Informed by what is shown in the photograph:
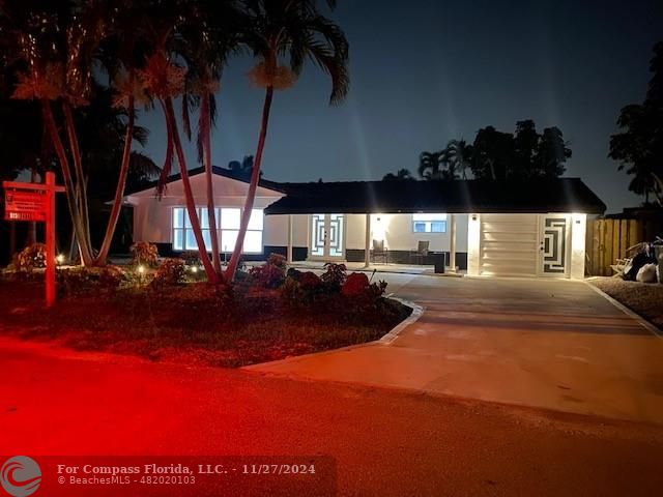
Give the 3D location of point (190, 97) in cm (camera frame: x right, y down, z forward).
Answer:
(-307, -328, 1242)

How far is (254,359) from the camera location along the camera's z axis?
283 inches

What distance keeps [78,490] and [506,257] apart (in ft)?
56.6

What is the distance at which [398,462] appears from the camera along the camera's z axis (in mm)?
4156

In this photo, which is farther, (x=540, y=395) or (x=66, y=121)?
(x=66, y=121)

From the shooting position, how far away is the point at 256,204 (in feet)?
74.8

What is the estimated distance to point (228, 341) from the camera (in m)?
8.09

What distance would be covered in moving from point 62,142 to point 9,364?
43.9ft

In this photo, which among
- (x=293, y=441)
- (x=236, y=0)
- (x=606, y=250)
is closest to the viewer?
(x=293, y=441)

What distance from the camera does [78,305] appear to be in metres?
10.8

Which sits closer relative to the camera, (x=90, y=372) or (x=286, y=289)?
(x=90, y=372)

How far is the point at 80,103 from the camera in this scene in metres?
14.7

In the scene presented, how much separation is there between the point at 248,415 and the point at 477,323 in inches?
226

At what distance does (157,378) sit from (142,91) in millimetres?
8695

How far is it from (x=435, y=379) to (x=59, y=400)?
3.88 m

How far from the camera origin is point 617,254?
18.9 meters

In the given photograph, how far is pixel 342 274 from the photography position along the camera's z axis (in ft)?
38.1

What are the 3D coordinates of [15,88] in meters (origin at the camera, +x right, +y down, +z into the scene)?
(-8.68, -4.39, 15.68)

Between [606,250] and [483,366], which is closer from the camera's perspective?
[483,366]

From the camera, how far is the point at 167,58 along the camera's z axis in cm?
1138

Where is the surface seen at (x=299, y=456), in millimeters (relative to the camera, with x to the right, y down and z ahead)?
(-235, 1547, 4258)

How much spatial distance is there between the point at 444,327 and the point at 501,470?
5454mm

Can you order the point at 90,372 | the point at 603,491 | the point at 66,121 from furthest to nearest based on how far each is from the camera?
the point at 66,121 → the point at 90,372 → the point at 603,491
